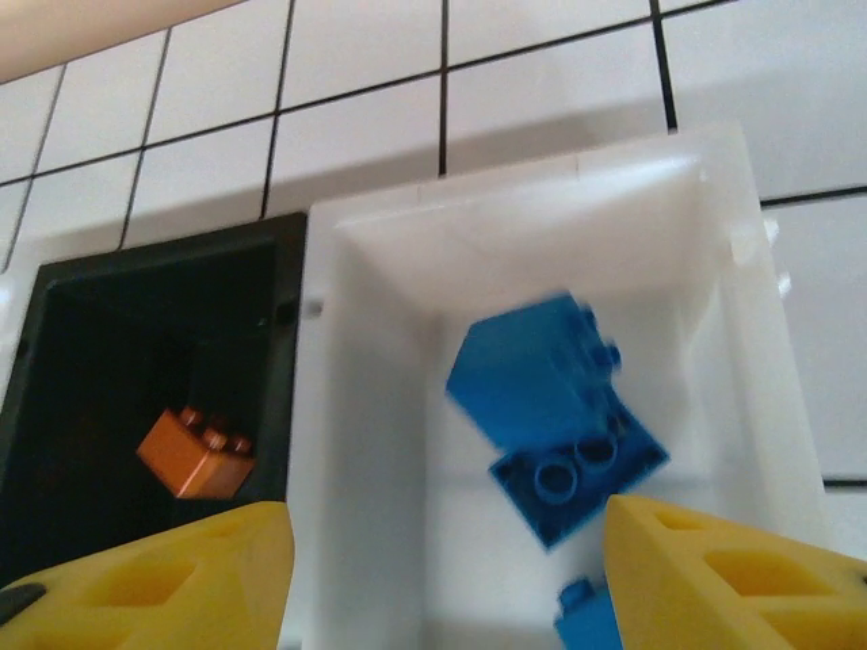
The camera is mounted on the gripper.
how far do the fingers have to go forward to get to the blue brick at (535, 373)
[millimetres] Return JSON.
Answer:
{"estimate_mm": 69}
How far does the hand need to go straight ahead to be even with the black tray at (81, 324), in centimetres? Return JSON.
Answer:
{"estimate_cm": 11.8}
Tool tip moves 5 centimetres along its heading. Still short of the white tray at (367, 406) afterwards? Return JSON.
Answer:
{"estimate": true}
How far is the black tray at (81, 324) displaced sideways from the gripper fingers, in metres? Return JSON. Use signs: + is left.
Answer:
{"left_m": 0.140}
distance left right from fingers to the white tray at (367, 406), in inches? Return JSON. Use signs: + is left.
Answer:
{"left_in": 0.9}
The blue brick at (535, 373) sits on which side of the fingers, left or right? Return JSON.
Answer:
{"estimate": "right"}
